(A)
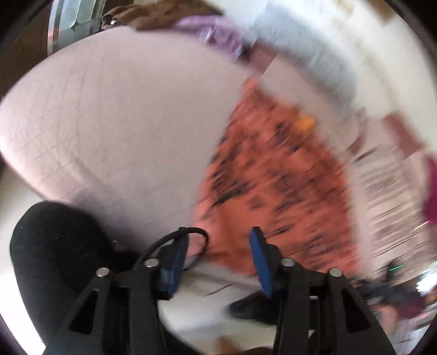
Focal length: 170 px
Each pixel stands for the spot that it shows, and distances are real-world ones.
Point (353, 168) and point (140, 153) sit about 76.7 cm from each other.
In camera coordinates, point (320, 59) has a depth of 43.1 cm.
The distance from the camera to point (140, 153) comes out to 20.5 cm.
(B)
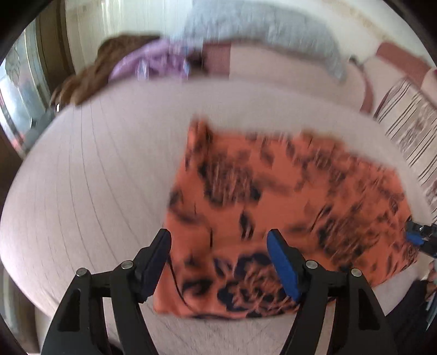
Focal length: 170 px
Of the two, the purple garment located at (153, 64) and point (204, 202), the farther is the purple garment located at (153, 64).
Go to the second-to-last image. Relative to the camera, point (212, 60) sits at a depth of 38.0 cm.
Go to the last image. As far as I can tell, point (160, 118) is 30.1 cm from the camera.
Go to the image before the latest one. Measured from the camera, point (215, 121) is 28.1 cm away.
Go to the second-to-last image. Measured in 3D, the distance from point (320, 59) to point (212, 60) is 45.2 cm.
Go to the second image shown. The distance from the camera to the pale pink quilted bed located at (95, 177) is 21.0 cm.
